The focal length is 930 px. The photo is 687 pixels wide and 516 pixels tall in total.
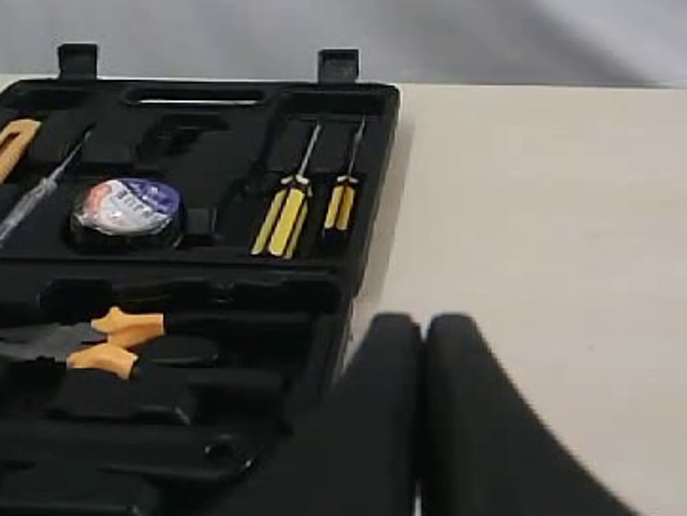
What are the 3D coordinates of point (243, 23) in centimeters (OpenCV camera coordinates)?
(-11.5, -26.8, 105.8)

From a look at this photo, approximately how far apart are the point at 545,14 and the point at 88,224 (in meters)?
0.615

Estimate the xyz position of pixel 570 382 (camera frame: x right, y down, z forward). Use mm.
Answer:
(101, 55, 422)

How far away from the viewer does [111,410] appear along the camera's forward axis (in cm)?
39.6

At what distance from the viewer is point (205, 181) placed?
0.544 meters

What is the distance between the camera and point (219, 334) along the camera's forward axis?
448 millimetres

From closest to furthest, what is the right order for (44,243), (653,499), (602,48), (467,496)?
(467,496), (653,499), (44,243), (602,48)

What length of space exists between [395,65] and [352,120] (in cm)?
44.4

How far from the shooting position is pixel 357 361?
0.101 meters

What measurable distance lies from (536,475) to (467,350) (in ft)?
0.088

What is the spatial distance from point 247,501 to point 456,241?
452 millimetres

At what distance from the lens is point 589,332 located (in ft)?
1.474

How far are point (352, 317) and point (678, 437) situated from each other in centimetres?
16.1

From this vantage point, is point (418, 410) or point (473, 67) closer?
point (418, 410)

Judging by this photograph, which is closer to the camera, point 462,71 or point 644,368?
point 644,368

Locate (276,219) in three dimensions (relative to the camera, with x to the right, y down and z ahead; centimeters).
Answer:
(-3.7, -2.1, 51.3)

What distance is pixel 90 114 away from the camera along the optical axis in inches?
24.69

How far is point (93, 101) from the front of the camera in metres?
0.644

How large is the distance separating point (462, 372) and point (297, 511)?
3.1cm

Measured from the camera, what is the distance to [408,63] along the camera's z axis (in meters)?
1.028

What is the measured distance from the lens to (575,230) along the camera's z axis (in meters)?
0.522

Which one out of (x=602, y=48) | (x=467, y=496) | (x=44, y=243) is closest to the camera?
(x=467, y=496)

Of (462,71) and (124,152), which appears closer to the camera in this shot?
(124,152)
